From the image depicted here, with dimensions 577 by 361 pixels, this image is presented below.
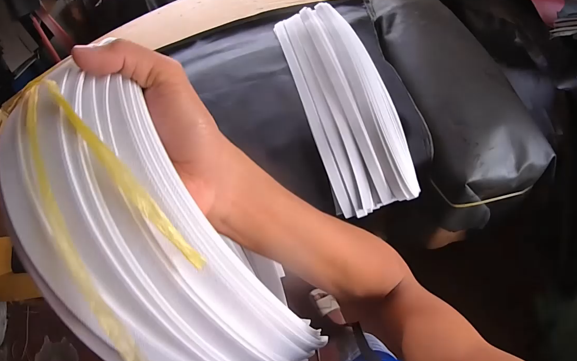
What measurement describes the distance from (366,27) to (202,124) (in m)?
0.925

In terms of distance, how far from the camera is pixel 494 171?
0.633 m

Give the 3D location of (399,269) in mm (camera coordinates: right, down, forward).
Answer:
(110, 87, 296)

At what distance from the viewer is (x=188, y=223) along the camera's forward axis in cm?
16.0

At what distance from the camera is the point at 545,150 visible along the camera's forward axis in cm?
63.8

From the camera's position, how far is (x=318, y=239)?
0.248m

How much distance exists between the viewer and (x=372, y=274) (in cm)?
27.8

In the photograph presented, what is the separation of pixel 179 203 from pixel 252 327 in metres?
0.101

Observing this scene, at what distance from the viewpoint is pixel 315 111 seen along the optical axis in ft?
2.391

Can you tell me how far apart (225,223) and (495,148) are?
2.265ft

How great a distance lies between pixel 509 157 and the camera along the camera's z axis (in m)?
0.639

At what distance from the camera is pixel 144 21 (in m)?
1.292

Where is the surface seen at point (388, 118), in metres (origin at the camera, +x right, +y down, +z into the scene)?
(0.218, -0.137, 0.671)

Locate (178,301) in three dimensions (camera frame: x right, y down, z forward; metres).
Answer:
(-0.061, 0.065, 0.160)

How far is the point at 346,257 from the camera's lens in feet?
0.870

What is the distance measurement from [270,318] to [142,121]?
15.5 cm
